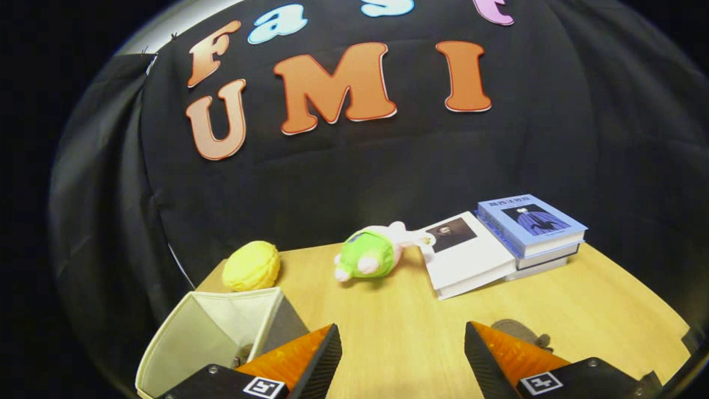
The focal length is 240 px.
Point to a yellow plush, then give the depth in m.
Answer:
(251, 267), 0.522 m

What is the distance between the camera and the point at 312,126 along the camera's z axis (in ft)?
2.364

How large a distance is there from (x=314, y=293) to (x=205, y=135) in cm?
75.7

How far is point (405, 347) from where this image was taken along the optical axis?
30.0cm

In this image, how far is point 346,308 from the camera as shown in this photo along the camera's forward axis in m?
0.422

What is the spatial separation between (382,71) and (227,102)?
539mm

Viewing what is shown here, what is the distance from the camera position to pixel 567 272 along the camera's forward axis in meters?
0.335

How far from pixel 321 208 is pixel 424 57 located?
648 mm

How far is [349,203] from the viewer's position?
0.784 meters

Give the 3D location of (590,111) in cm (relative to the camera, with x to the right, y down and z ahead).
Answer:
(85.5, -44.3, 54.1)

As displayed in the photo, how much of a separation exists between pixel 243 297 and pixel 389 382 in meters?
0.241

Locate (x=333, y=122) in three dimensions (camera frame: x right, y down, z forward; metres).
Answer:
(-0.071, -0.267, 0.713)

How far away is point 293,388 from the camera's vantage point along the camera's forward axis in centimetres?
6.8

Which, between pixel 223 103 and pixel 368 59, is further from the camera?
pixel 223 103

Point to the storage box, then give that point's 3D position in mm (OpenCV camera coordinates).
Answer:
[216,332], at (-256, 243, 312)

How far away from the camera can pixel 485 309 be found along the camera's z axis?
32.8 centimetres

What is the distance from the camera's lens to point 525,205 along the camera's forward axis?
0.468m

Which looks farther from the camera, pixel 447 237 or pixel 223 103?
pixel 223 103

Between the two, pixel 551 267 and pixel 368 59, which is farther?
pixel 368 59
